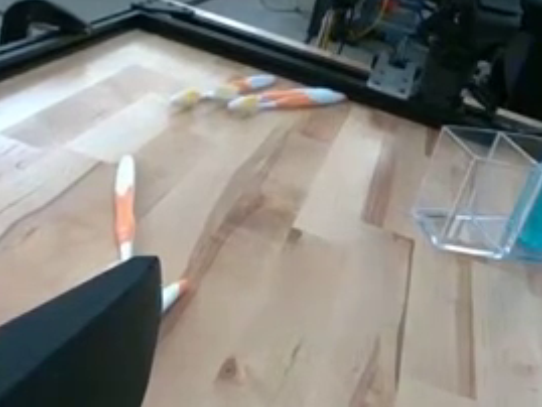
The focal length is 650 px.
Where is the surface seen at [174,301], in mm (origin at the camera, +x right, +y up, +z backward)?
(-41, -41, -282)

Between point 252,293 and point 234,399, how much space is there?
59 mm

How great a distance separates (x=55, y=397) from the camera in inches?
2.93

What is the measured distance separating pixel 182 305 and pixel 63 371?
208 mm

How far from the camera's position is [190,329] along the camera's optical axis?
27.2 centimetres

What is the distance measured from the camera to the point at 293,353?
0.903 ft

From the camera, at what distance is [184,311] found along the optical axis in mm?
280

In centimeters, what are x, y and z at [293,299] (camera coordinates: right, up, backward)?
(1.1, -4.3, -30.2)

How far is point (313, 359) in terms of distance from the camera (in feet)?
0.902

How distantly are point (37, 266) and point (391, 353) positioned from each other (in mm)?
158

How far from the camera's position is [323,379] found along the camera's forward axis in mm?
267

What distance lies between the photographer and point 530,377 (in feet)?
0.976

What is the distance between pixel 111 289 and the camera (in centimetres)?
9.3

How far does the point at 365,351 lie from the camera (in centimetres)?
28.5

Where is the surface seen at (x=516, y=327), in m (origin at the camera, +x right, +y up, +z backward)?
(0.124, -0.062, -0.325)
